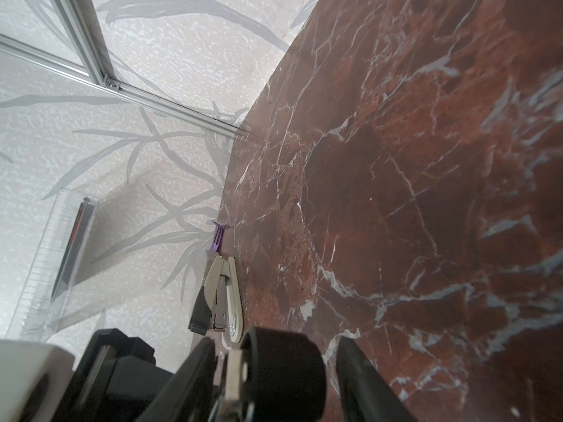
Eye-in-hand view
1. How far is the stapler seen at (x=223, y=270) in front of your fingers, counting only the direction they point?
266 mm
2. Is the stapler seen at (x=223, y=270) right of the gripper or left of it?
left
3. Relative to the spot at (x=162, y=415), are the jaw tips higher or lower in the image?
higher
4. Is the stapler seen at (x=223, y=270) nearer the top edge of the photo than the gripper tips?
yes
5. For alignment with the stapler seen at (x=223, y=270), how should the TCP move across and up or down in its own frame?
left: 81 mm and down: 182 mm
